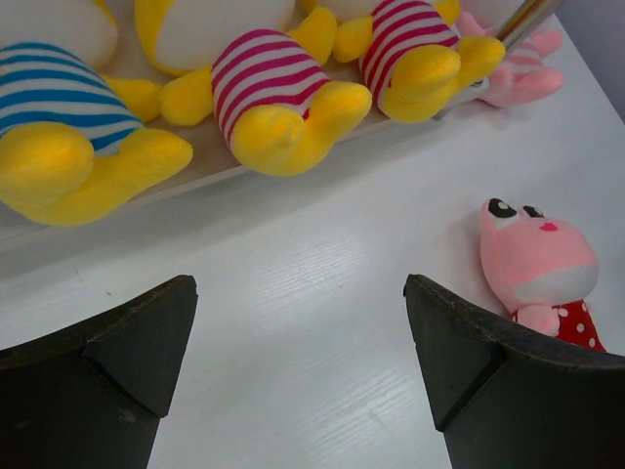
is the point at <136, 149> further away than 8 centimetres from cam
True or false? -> True.
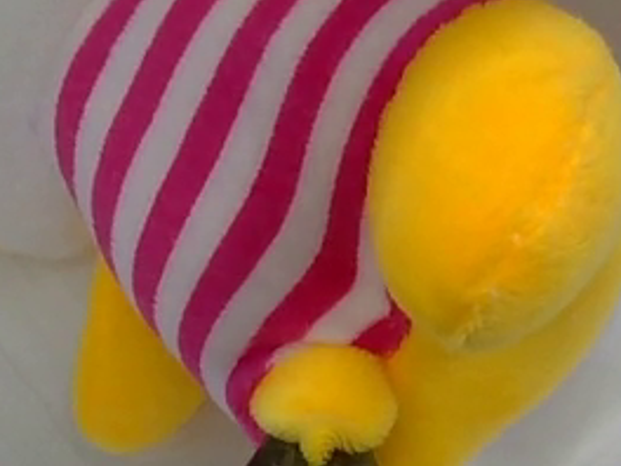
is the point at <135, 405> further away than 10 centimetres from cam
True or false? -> True.
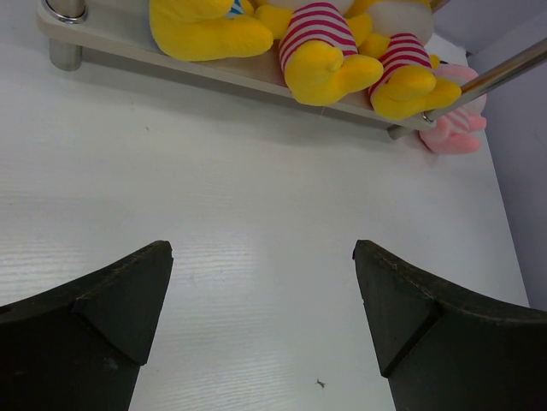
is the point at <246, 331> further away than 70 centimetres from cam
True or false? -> False.
